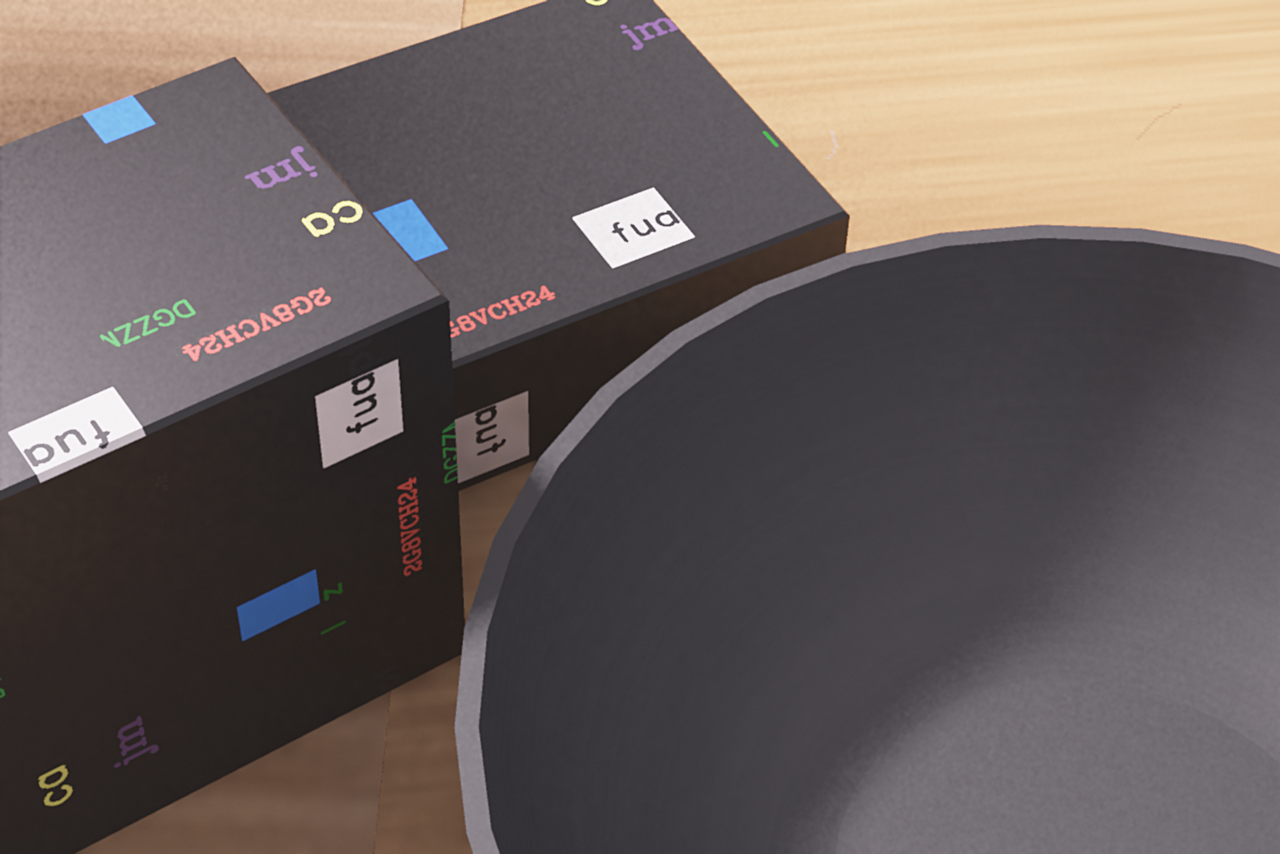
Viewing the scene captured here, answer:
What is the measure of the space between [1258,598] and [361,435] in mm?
143

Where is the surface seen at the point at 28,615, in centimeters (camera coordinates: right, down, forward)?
(-7.8, 2.4, 30.7)

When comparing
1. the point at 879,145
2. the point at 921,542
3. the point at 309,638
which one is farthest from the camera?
the point at 879,145

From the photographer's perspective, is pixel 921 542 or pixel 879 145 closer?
pixel 921 542

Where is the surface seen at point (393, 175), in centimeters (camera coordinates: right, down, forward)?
(-4.1, -4.2, 40.1)

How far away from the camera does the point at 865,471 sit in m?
0.37

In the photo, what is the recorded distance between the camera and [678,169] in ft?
1.32

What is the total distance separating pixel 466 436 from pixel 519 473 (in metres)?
0.02

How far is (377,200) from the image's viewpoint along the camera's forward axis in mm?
397

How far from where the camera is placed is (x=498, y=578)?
1.048ft

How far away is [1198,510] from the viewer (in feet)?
1.23

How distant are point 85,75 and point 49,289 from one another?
161mm

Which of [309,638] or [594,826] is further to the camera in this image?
[309,638]

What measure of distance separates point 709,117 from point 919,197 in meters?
0.05

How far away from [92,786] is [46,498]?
0.06m

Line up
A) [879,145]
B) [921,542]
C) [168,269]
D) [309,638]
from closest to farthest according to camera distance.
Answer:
[168,269] < [309,638] < [921,542] < [879,145]

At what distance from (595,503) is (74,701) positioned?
0.08 m

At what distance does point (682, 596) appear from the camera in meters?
0.35

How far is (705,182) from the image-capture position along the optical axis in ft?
1.32

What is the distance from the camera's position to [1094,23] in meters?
0.48

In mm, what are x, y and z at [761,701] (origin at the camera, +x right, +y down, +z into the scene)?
(18, 41, 357)

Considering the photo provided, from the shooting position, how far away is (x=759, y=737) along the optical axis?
13.94 inches

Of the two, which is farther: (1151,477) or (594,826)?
(1151,477)
